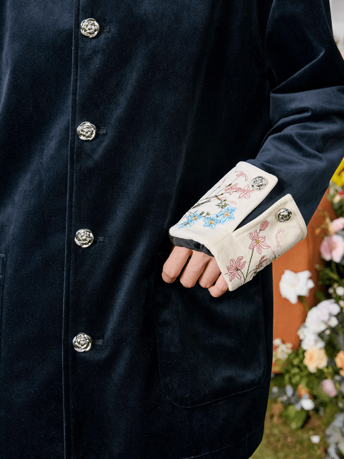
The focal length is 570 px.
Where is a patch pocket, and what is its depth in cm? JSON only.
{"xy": [208, 340], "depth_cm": 69.1}
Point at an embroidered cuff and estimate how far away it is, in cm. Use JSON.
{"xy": [249, 236], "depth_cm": 62.3}
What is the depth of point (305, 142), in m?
0.665
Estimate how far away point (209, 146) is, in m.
0.703
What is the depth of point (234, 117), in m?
0.716
